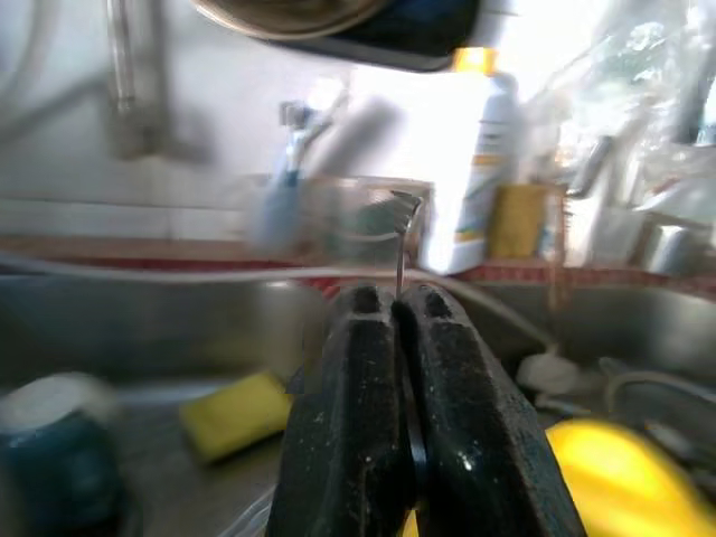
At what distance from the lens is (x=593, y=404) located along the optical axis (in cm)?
52.8

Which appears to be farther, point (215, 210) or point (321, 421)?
point (215, 210)

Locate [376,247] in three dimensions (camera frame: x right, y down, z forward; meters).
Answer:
(0.014, -0.018, 0.441)

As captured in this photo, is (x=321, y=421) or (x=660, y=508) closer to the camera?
(x=321, y=421)

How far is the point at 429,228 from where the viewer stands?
19.22 inches

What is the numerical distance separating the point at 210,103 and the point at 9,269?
247 mm

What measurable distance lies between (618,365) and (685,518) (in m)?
0.511

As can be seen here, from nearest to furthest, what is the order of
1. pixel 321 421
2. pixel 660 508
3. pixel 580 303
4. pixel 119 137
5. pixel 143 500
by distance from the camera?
pixel 321 421, pixel 660 508, pixel 143 500, pixel 119 137, pixel 580 303

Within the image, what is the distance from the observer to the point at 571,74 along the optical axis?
0.511 m

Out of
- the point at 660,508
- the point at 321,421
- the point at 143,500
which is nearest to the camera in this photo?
the point at 321,421

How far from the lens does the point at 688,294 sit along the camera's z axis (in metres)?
0.572

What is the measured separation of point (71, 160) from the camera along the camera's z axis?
45.9cm

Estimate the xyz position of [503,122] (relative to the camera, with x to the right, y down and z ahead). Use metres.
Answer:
(0.147, -0.149, 0.463)

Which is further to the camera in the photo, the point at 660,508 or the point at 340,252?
the point at 340,252

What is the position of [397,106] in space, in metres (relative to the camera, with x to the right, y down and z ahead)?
(0.041, -0.184, 0.516)

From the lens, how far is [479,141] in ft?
1.468

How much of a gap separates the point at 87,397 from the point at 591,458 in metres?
0.355

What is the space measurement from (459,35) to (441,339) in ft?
1.551

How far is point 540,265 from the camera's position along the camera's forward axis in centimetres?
57.0

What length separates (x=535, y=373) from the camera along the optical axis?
21.70 inches

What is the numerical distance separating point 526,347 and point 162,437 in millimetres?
427

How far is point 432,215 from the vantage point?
0.483 meters

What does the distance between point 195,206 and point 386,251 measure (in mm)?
227
